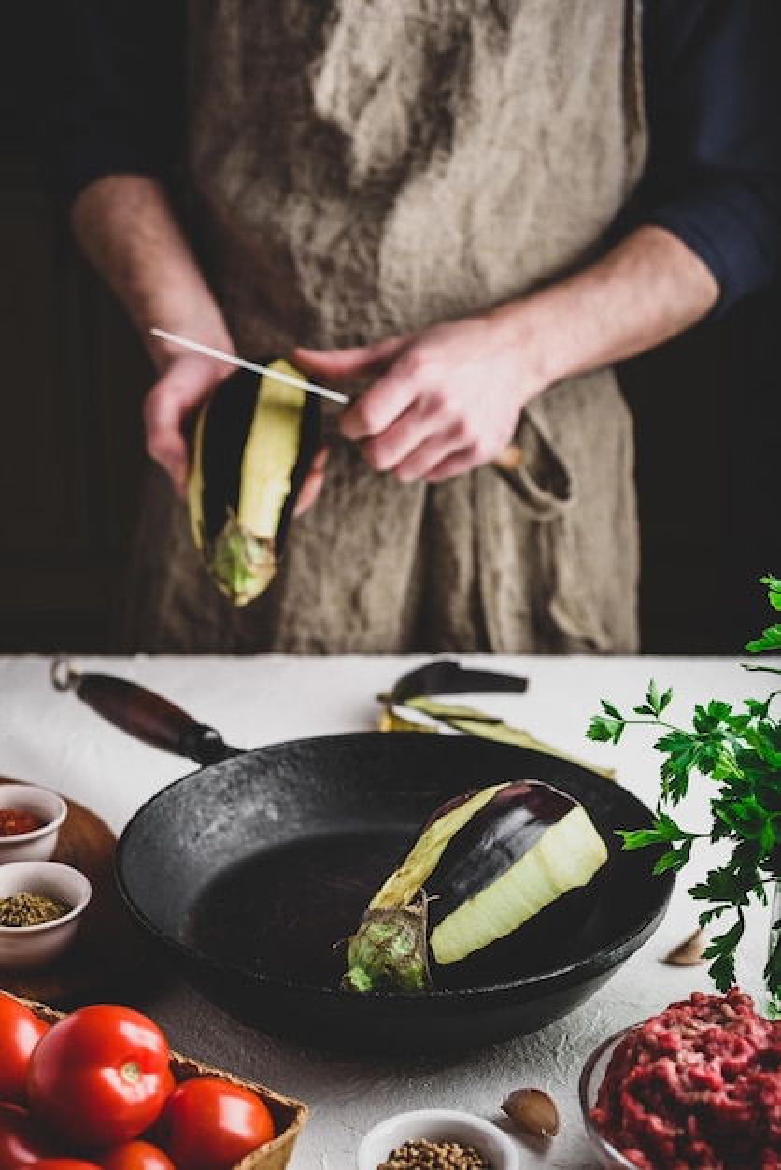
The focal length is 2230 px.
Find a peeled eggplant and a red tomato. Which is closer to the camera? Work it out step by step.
Peeled eggplant: pixel (473, 883), depth ~ 96.6 cm
Red tomato: pixel (99, 1075), depth ~ 83.6 cm
Compare the depths: 83.6 < 96.6
Answer: red tomato
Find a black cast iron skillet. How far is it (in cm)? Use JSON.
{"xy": [322, 868], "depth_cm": 112.9}
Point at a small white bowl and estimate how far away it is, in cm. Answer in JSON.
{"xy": [440, 1133], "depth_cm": 89.1}
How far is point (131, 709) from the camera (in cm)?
121.9
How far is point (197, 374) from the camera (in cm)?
150.5
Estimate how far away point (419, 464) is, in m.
1.469
